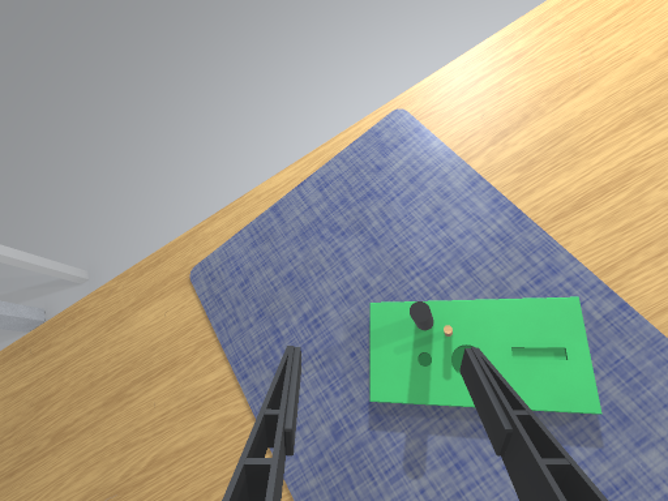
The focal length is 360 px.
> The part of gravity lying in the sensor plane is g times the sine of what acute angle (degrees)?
27°.
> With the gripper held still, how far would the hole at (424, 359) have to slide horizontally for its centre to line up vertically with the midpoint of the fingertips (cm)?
0.9 cm.
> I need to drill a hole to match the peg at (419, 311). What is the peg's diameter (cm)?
1.3 cm.
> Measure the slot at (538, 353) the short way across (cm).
0.7 cm.
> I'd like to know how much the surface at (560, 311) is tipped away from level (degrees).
0°.
